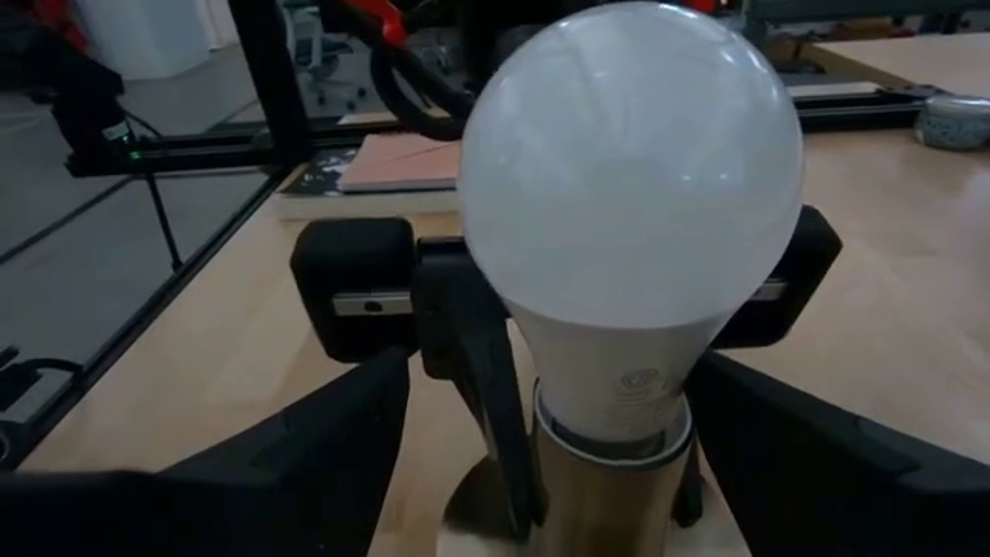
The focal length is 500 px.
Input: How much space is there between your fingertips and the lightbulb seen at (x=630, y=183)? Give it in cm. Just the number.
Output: 5.3
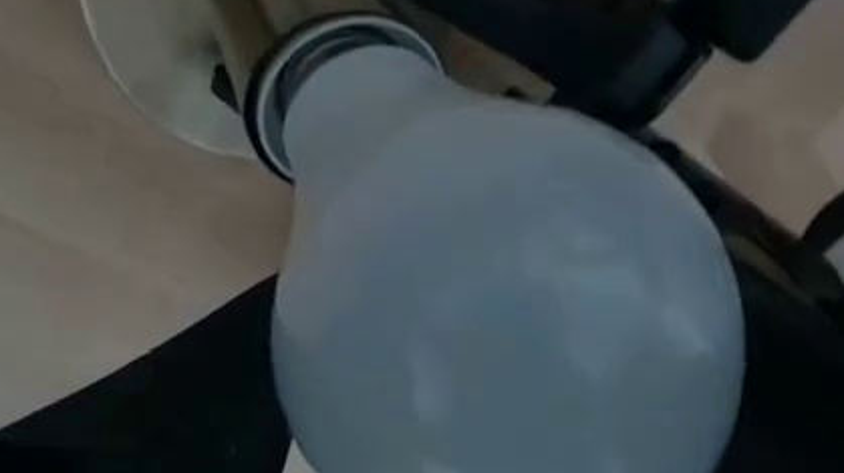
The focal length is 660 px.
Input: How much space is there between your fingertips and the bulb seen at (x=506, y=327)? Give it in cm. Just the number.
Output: 4.4
